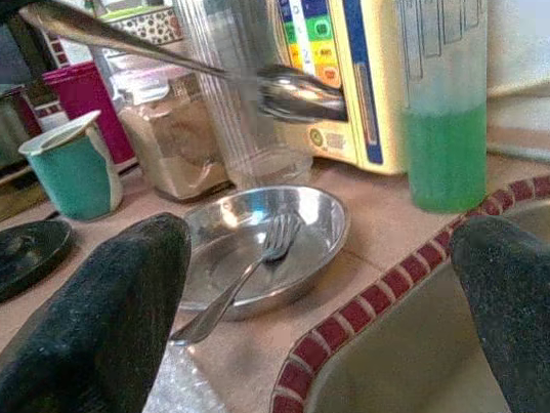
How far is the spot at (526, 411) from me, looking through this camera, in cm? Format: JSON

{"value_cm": 7.1}

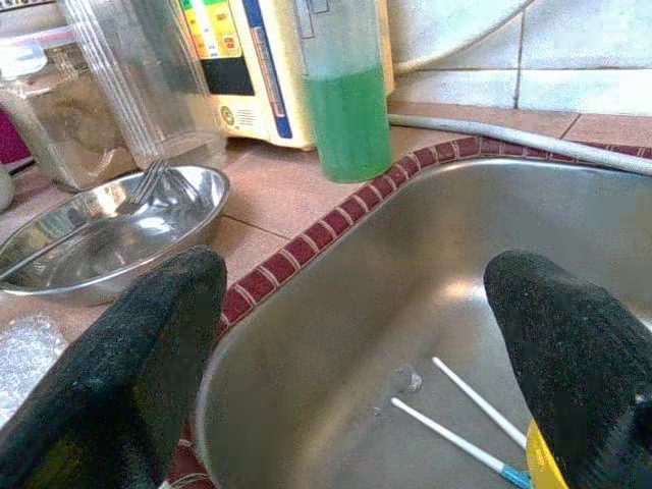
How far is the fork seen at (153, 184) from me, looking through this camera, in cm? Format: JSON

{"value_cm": 34.2}

